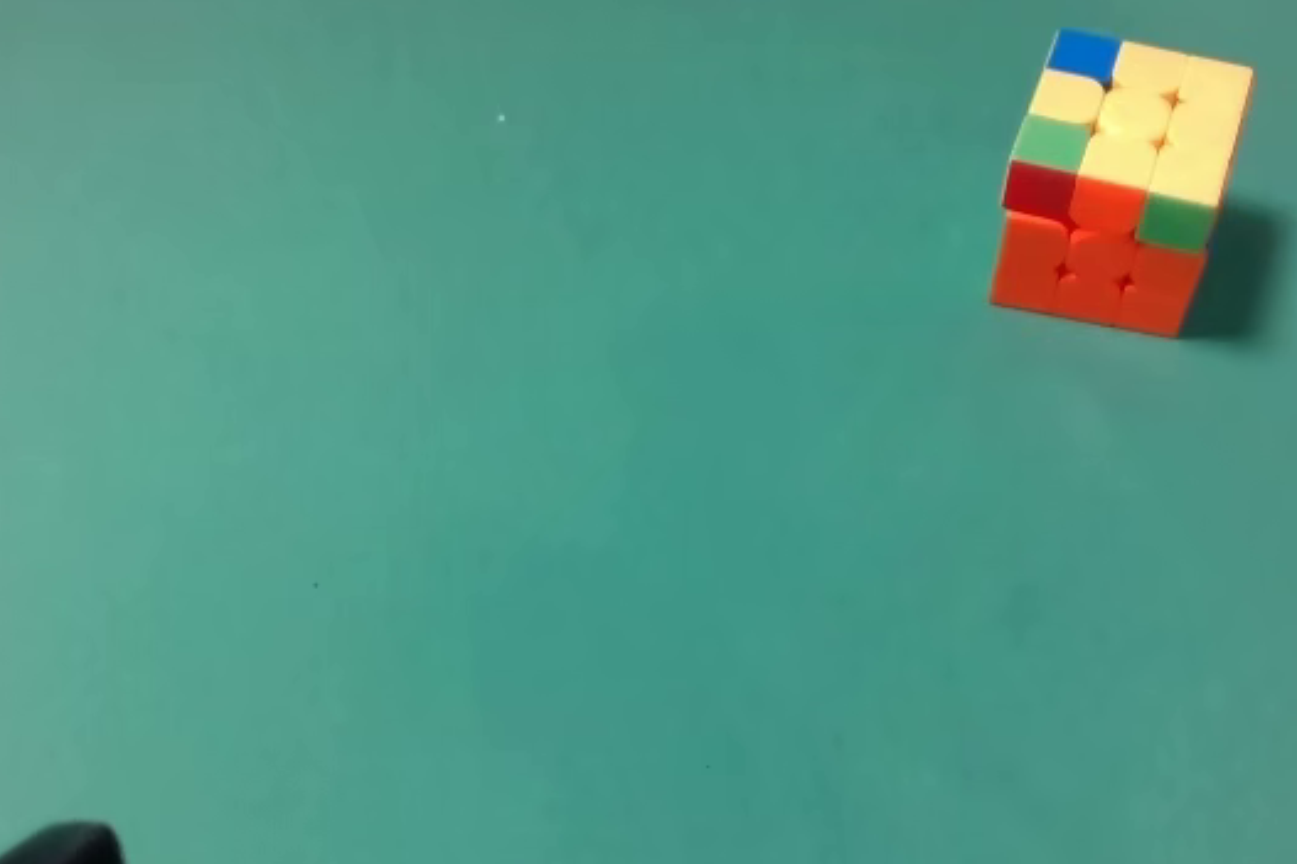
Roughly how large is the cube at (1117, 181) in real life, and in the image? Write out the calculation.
True span ~ 6.3 cm
Opposite edges: (1087, 321), (1147, 47)
Apparent span = sqrt((1147 - 1087)**2 + (321 - 47)**2) = 280 px
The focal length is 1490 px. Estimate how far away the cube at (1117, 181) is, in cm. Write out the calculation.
Distance = focal length * true span / apparent span = 1490 * 6.3 / 280 = 33.5 cm
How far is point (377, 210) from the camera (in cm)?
38.4
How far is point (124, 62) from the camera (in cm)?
40.9
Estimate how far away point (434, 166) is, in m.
0.390
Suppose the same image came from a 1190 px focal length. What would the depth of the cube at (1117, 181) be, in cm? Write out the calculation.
Distance = focal length * true span / apparent span = 1190 * 6.3 / 280 = 26.8 cm
